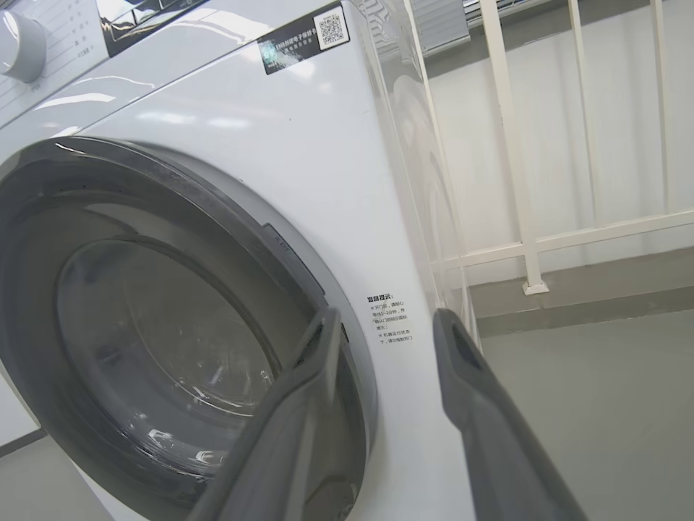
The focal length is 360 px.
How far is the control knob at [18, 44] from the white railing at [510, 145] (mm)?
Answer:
908 mm
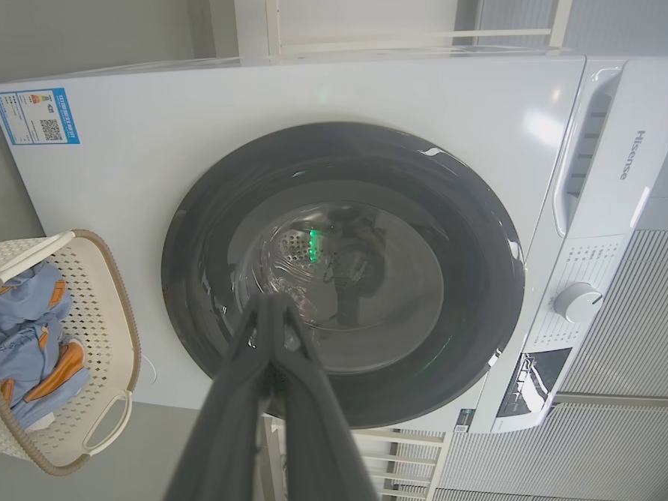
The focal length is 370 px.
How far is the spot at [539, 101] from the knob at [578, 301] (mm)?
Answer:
263 mm
